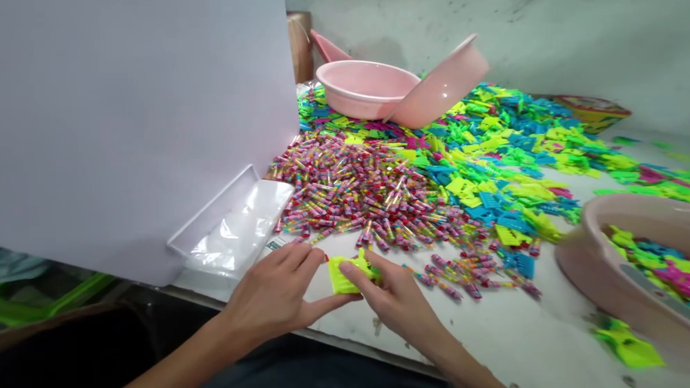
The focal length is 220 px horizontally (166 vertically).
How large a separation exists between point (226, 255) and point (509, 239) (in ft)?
1.703

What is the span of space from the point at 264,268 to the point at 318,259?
59 millimetres

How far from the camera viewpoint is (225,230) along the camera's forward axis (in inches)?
14.73

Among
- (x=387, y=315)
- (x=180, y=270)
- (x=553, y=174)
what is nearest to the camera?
(x=387, y=315)

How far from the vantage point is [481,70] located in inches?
21.77

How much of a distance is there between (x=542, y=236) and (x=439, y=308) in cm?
31.6

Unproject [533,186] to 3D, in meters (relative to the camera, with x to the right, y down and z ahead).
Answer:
(0.497, -0.027, 0.618)

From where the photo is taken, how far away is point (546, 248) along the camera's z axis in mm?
473

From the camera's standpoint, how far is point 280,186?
0.466 metres

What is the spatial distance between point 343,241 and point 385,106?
517 mm

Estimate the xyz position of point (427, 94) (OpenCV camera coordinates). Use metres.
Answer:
(0.212, -0.345, 0.573)

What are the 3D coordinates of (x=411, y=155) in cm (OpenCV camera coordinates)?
(15.9, -12.6, 54.1)

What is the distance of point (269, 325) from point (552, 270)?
1.660 feet

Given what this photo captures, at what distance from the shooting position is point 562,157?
2.361ft

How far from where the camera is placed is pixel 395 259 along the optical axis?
41.7 centimetres

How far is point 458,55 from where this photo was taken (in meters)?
0.527

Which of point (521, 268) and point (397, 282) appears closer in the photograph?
point (397, 282)

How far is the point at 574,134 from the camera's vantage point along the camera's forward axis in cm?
76.8

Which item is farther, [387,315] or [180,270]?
[180,270]

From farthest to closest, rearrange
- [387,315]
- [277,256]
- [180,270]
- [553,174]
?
[553,174], [180,270], [277,256], [387,315]

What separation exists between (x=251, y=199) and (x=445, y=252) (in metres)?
0.406

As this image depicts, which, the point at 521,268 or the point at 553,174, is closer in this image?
the point at 521,268

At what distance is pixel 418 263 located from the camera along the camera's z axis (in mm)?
416
